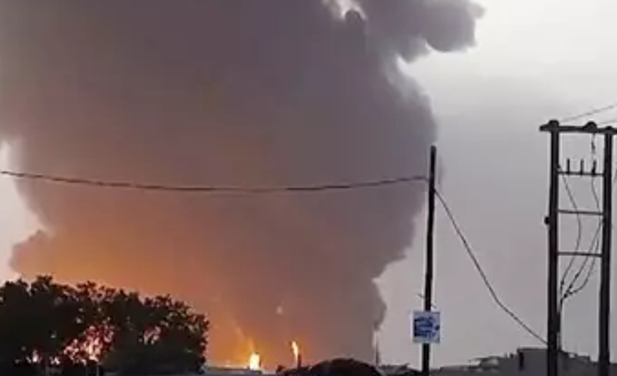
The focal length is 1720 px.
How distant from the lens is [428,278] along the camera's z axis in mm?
45569

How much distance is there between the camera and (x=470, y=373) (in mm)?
70059

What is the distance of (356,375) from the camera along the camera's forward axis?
15979 mm

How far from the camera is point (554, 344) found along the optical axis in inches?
1683

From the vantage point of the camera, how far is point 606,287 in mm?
42639
